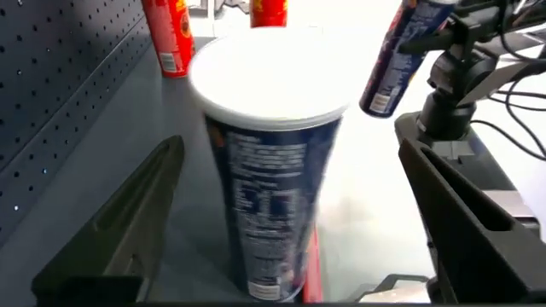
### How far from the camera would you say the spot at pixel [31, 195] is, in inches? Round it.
It's 12 inches away.

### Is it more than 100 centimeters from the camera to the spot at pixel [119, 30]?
no

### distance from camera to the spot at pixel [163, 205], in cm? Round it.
10 centimeters or so.

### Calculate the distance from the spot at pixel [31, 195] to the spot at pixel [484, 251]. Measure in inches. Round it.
Just about 16 inches.

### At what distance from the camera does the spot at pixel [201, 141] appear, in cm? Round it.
38 centimeters, roughly.

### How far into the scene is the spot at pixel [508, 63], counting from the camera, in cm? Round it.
Estimated at 38 centimeters.

